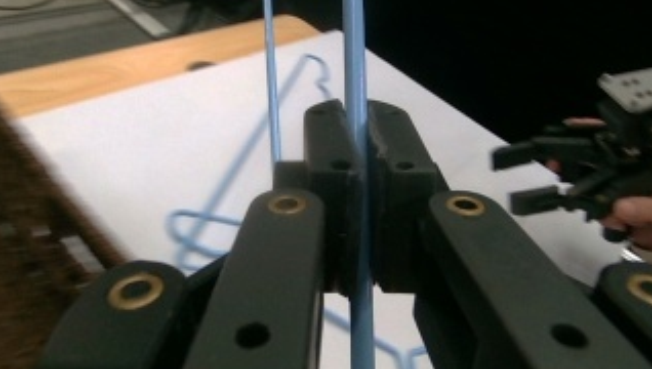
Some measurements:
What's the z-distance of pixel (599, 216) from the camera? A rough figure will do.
The distance from the camera to pixel (599, 216) is 0.36 m.
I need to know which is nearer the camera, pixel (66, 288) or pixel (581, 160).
Of pixel (66, 288) and pixel (581, 160), the one in front from the camera's view is pixel (66, 288).
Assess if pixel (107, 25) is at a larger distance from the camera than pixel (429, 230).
Yes.
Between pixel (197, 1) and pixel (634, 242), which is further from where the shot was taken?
Comparing pixel (634, 242) with pixel (197, 1), the object at greater depth is pixel (197, 1).
